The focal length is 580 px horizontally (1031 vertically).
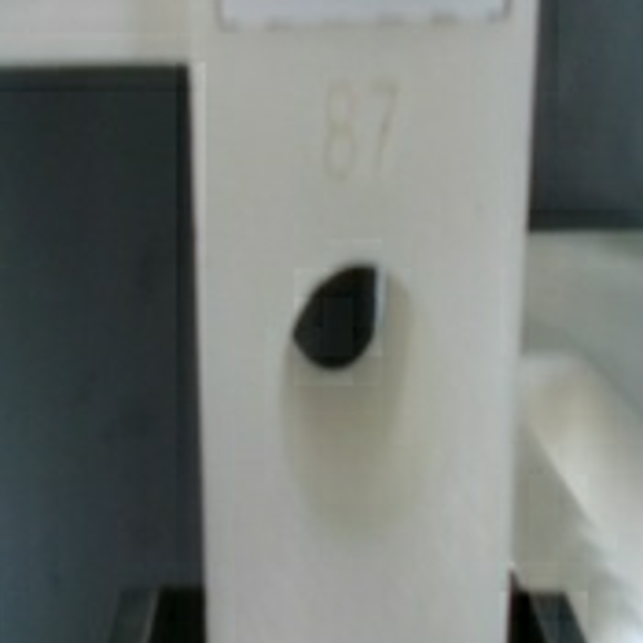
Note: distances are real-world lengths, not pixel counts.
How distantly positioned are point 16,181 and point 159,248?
1.77 inches

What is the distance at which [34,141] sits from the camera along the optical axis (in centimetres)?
17.8

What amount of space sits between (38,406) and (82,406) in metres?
0.014

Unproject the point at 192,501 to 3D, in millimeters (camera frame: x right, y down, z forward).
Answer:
(-46, 36, 205)

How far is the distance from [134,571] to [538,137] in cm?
16.5

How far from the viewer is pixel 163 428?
19.9 centimetres

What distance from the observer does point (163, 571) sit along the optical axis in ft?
0.681

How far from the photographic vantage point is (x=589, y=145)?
0.202 meters

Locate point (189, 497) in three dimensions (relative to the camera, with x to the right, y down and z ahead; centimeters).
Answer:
(-4.7, 3.5, 20.4)

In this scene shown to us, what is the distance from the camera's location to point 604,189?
20.5cm

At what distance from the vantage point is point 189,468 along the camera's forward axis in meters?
0.203

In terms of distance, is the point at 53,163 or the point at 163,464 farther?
the point at 163,464

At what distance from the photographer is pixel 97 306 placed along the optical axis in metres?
0.189

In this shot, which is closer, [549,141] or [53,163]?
[53,163]

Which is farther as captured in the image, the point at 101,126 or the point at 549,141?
the point at 549,141

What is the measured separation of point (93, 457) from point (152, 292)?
0.129ft

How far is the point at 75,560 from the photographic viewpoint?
7.98 inches

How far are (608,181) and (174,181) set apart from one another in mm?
147

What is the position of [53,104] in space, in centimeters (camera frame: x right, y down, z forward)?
(-8.3, -3.8, 17.7)

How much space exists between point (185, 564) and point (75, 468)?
43mm

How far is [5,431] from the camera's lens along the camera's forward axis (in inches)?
7.56
